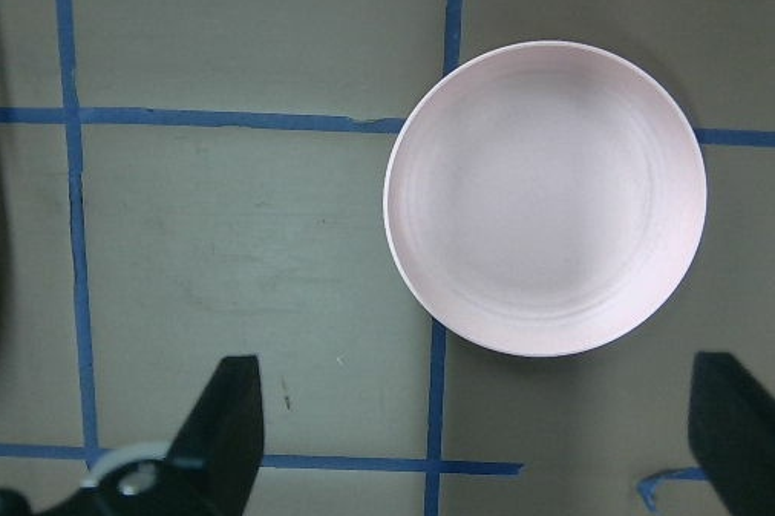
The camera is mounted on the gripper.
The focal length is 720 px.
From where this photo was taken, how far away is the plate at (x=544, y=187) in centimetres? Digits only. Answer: 45.4
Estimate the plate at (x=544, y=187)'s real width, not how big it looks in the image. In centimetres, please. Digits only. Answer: 19.5
